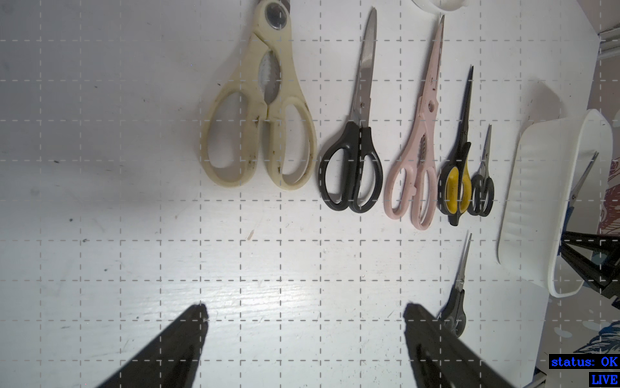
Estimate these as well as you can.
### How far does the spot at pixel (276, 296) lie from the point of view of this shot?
Approximately 7.1 in.

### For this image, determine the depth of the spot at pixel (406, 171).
Approximately 9.2 in.

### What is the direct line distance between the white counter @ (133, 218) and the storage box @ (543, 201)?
Approximately 17.7 in.

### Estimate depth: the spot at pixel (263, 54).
Approximately 5.8 in.

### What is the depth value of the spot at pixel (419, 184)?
Approximately 9.2 in.

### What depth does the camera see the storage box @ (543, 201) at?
Approximately 11.4 in.

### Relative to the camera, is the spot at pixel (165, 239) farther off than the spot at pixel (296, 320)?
Nope.

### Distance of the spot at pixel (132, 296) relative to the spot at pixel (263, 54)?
Approximately 6.6 in.

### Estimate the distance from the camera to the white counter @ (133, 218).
Approximately 5.2 in.

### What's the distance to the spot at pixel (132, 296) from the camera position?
Approximately 5.4 in.

